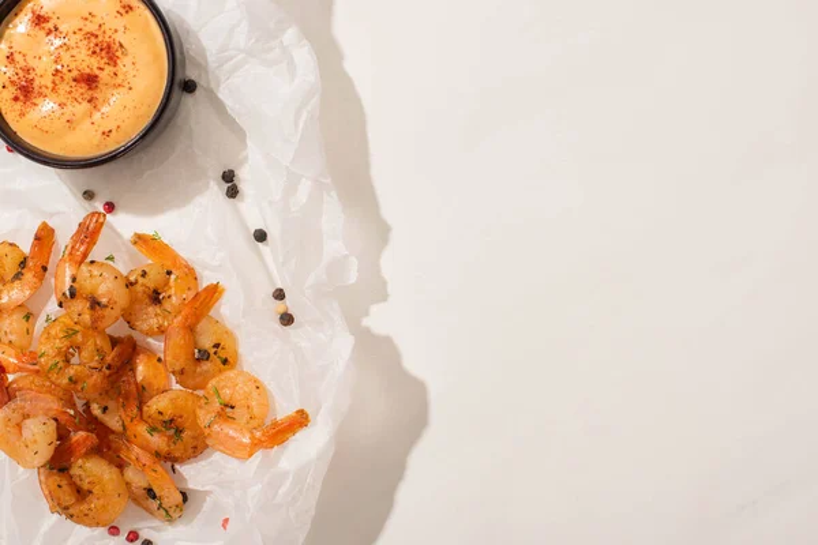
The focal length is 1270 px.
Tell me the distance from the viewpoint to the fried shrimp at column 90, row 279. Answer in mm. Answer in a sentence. It's 489 mm away.
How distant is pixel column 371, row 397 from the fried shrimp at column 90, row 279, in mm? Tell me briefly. Close to 123 mm.
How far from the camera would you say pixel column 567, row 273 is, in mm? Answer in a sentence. That's 526 mm.
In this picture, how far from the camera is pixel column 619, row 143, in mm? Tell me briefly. Roughly 528 mm.
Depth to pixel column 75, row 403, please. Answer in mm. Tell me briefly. Roughly 508 mm from the viewpoint.
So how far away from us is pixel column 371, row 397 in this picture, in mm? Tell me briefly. Approximately 525 mm.
